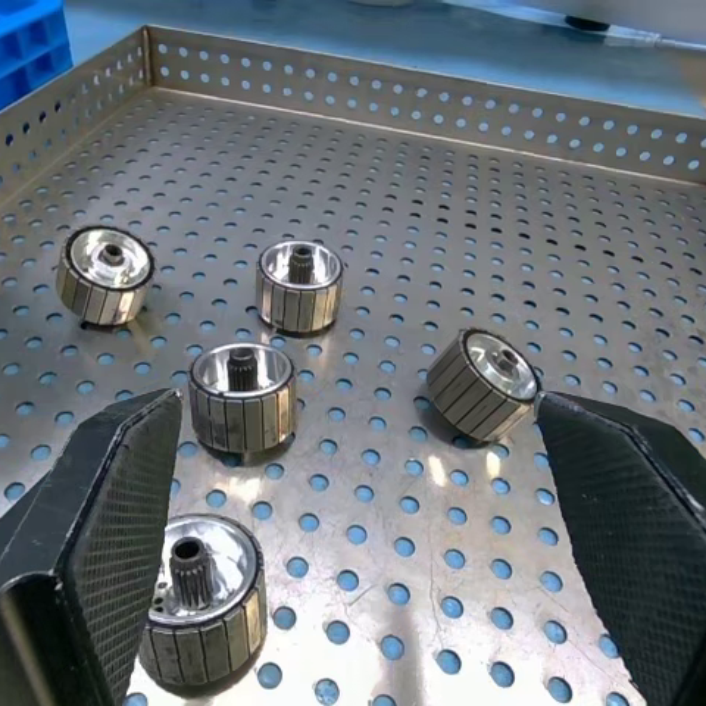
> Does the metal roller have a width above 1.4 cm?
Yes
> Right or left: which way would the metal roller need to move to be horizontally centred in the frame?
Left
